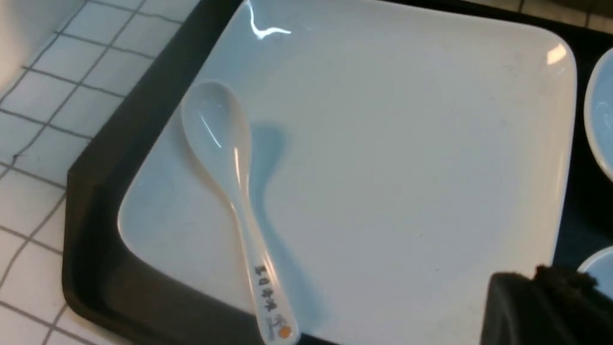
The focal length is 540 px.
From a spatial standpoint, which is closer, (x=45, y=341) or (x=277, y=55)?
(x=45, y=341)

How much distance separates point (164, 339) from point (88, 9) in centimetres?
29.1

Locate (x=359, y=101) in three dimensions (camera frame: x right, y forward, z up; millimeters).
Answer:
(36, 375, 49)

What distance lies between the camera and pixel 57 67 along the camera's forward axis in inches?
16.82

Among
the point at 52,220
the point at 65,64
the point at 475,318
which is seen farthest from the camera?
the point at 65,64

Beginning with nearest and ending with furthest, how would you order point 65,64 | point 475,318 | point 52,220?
1. point 475,318
2. point 52,220
3. point 65,64

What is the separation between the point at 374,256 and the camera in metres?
0.32

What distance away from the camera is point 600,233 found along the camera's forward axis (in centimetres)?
31.2

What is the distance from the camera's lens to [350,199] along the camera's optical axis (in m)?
0.34

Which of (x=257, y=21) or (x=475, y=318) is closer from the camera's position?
(x=475, y=318)

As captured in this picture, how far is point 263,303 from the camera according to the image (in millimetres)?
300

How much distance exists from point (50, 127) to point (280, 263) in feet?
0.66

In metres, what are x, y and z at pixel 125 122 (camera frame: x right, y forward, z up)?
(-0.120, 0.368, 0.033)

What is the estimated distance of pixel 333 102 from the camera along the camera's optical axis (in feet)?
1.24

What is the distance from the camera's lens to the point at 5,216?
0.36m

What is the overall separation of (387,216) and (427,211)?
0.02 m

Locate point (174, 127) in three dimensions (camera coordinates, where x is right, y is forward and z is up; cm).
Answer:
(-8.7, 36.4, 3.0)

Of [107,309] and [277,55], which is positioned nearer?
[107,309]

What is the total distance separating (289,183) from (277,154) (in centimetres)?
2.3

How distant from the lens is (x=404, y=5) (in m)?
0.40

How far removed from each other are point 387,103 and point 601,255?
161 millimetres

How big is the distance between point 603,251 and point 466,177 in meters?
0.09

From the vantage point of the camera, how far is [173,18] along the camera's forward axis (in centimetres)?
44.2
